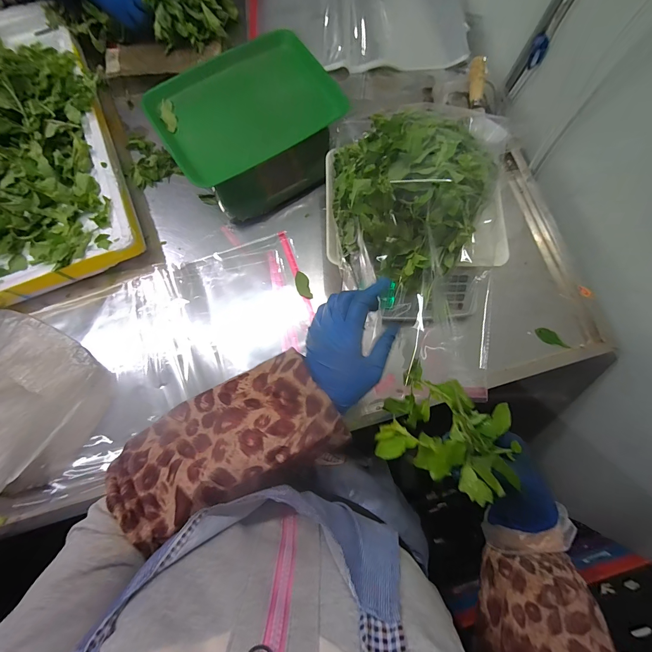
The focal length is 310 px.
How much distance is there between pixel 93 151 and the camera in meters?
0.555

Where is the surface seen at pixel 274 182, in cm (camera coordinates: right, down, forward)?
(-9.1, -25.3, 54.7)

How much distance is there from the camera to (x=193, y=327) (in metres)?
0.530

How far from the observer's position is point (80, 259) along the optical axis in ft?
1.661

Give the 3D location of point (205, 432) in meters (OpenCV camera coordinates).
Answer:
(-0.114, 0.101, 0.294)

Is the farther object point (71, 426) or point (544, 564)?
point (71, 426)

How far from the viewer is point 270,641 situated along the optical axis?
6.69 inches

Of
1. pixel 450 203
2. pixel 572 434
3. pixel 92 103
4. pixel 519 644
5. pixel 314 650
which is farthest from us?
pixel 572 434

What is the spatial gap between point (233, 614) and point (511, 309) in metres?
0.596

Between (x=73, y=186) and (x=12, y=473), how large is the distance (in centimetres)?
45.5

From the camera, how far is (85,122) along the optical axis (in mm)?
557

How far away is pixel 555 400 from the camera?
81.2 cm

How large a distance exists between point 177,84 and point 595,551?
1.232 meters

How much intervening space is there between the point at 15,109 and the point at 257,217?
42.7 cm

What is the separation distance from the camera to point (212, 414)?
0.305 m

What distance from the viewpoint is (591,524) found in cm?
73.7

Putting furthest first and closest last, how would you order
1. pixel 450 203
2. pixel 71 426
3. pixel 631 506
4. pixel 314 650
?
1. pixel 631 506
2. pixel 71 426
3. pixel 450 203
4. pixel 314 650

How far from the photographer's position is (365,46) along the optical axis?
66.9 cm

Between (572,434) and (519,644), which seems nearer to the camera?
(519,644)

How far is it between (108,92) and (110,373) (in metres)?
0.567

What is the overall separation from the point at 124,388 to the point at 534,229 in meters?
0.801

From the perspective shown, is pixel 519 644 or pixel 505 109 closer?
pixel 519 644

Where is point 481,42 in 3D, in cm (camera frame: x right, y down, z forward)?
(31.6, -57.5, 62.9)
